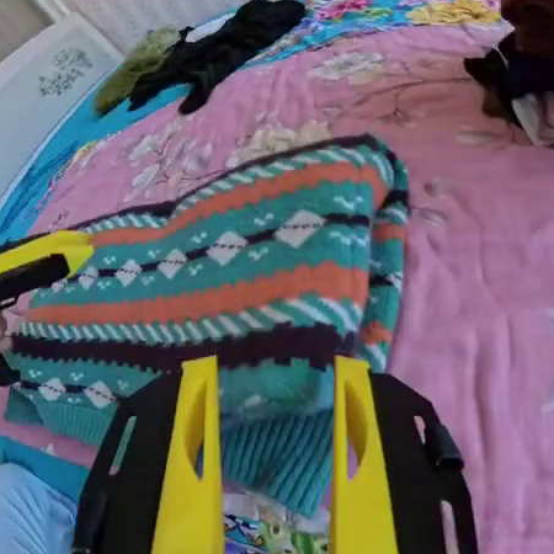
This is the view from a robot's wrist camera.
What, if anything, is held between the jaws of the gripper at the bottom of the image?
Nothing appears to be firmly held.
How far away does the spot at pixel (41, 426) sit from the point where this was shot?
35.8 cm
Where along the depth axis is the bed @ (545, 273), counting from the camera?
21.6 cm
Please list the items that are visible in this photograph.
A patterned knitted garment, a pink floral bedspread, several dark and olive-green pieces of clothing, and yellow-and-black grippers are visible.
What's the range from the camera to the spot at pixel (95, 156)?
81.1 cm
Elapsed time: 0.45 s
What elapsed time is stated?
0.45 s
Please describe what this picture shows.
The picture shows a folded, patterned knitted garment lying on a pink floral cover, with yellow-and-black gripper jaws in front of it and other clothing in the background.
How far from the camera would you say the spot at pixel (275, 83) is?
57.8 cm
